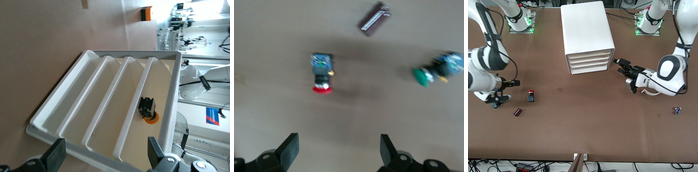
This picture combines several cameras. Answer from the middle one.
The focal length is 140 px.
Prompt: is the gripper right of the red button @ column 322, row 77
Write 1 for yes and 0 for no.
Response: 1

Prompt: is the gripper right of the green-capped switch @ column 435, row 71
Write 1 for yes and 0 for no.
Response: 0

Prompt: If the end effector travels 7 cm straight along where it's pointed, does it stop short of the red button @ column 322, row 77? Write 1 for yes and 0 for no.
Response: 1

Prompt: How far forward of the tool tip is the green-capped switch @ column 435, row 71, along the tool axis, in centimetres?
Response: Around 9.9 cm

